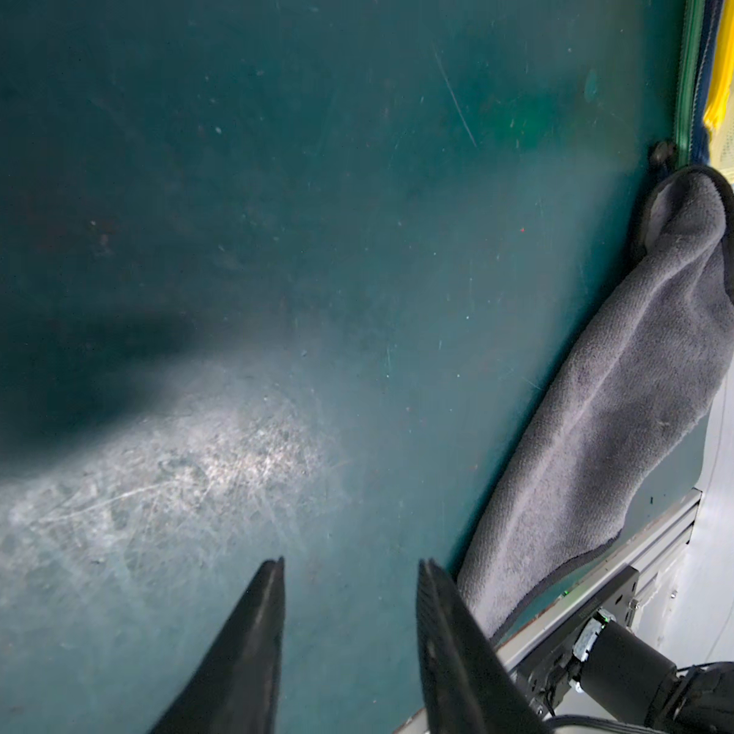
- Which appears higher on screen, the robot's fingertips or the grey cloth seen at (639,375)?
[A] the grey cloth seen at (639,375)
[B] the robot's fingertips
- [A] the grey cloth seen at (639,375)
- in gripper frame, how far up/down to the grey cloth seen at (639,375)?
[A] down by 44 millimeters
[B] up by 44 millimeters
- [A] down by 44 millimeters
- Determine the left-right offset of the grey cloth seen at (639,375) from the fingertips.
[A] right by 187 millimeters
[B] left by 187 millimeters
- [A] right by 187 millimeters
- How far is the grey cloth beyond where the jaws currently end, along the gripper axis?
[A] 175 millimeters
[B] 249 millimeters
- [A] 175 millimeters
